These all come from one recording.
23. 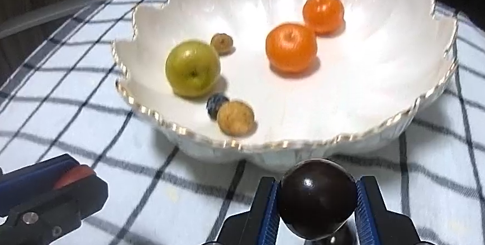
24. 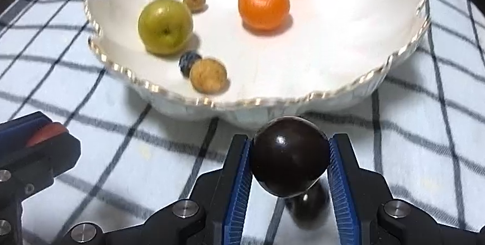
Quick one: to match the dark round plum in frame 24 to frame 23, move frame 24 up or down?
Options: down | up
down
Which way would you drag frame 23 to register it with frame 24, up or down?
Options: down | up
up
